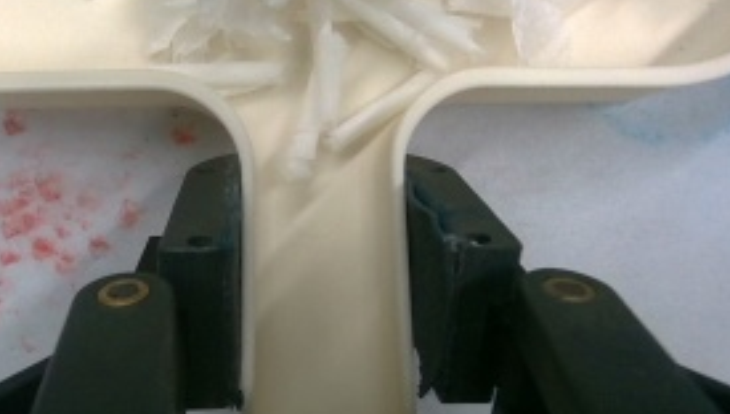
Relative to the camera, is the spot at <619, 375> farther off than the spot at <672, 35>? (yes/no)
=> no
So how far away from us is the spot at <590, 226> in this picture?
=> 11.9 centimeters
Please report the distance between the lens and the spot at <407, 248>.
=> 8.7 centimeters
